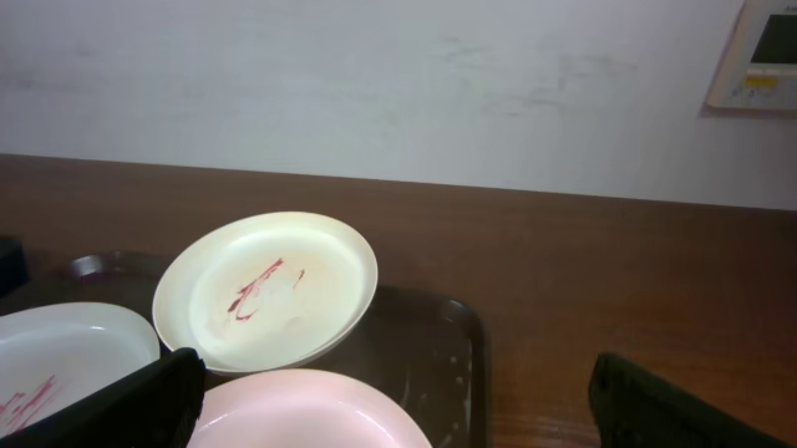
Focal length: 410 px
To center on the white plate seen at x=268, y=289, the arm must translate left.
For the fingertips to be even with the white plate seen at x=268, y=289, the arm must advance 23.5 cm.
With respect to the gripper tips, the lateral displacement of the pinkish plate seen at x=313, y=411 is 5.4 cm left.
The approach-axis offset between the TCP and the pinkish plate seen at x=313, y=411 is 11.5 cm.
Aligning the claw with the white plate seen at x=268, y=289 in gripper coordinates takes 11.6 cm left and 13.5 cm down.
